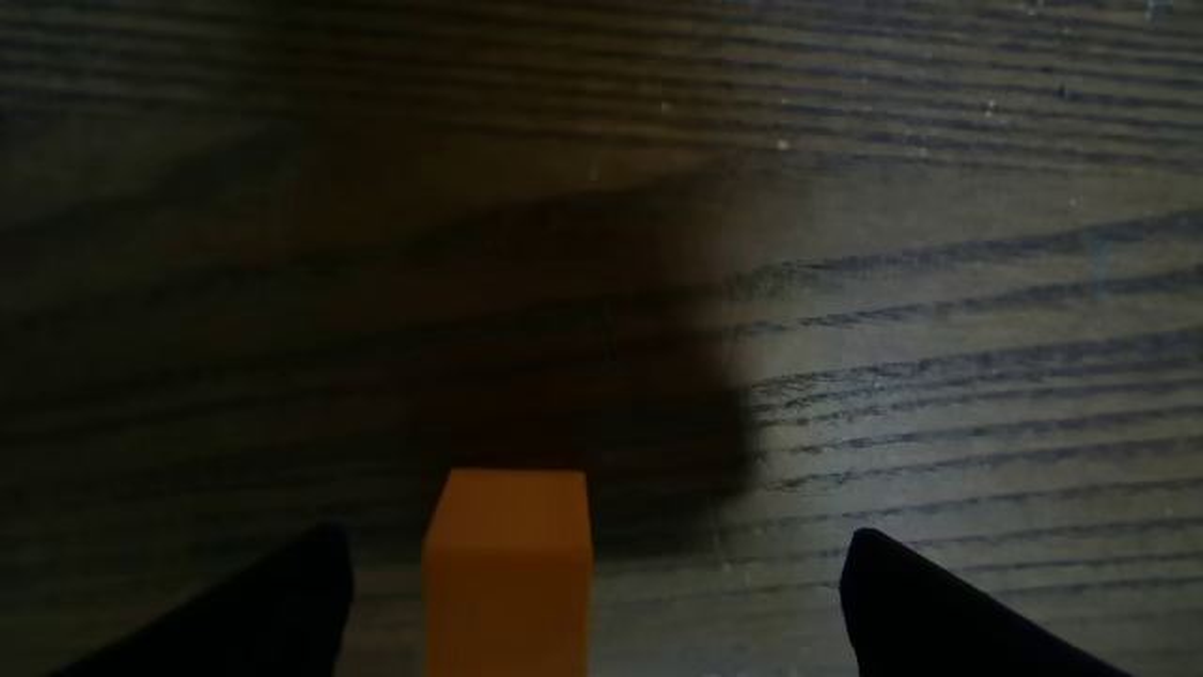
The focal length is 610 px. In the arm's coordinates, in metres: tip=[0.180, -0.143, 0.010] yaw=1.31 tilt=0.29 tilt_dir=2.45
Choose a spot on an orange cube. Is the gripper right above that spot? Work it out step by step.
Orange cube: pixel (510, 566)
Spot straight below the gripper: (589, 565)
Gap right in the image ≈ -0.011 m
Gap up in the image ≈ 0.007 m
Image right, in the arm's axes = (cos(yaw), sin(yaw)) = (cos(1.31), sin(1.31)) = (0.258, 0.966)
Image up, in the arm's axes = (-sin(yaw), cos(yaw)) = (-0.966, 0.258)
Move = gap right · image right + gap up · image up = -0.011 · (0.258, 0.966) + 0.007 · (-0.966, 0.258) = (-0.010, -0.009) m
Target = tip + move = (0.180, -0.143) + (-0.010, -0.009) = (0.170, -0.152) m
Length of the move = √((-0.010)² + (-0.009)²) = 0.013 m
Lined up (within 0.02 m)? 0.013 < 0.02, so yes
